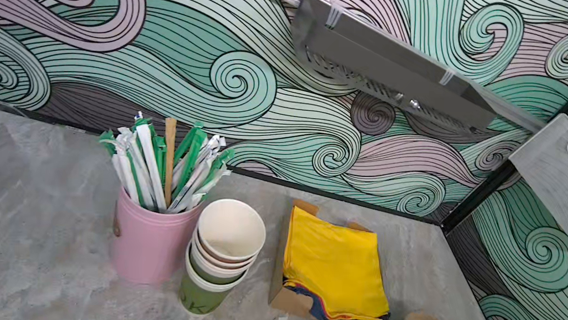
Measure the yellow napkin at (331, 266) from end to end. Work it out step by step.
True span ≈ 20.8 cm
Endpoints: (285, 251), (382, 284)
Span in pixels = √((382 − 285)² + (284 − 251)²) = 102 px
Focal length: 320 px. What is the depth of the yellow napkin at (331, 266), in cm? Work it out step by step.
Depth = focal length × true span ÷ span in pixels = 320 × 20.8 ÷ 102 = 65.3 cm
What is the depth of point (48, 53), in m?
0.548
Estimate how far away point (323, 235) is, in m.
0.660
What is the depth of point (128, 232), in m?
0.414
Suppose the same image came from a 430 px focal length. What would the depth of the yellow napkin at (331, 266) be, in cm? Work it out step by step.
Depth = focal length × true span ÷ span in pixels = 430 × 20.8 ÷ 102 = 87.7 cm
